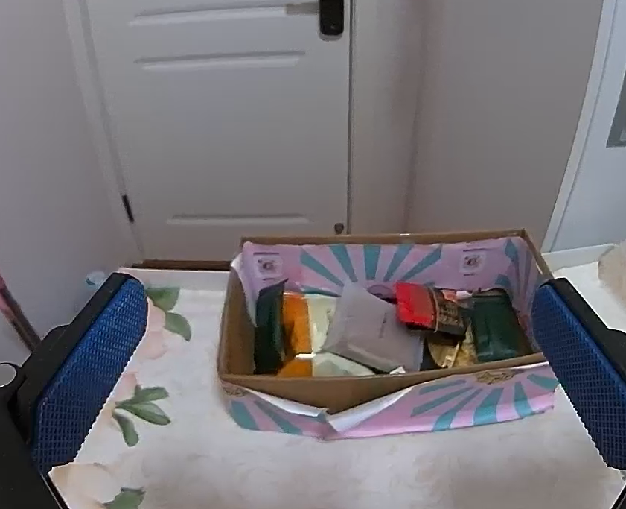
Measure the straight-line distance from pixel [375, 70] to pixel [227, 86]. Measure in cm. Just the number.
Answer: 41.8
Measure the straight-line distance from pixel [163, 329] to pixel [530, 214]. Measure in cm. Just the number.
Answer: 50.7
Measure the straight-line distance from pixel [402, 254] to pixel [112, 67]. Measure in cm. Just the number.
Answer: 107.8
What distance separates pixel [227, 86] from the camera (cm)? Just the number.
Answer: 120.2
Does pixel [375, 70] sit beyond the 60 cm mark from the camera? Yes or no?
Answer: yes
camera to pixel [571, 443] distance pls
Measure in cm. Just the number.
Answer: 38.1
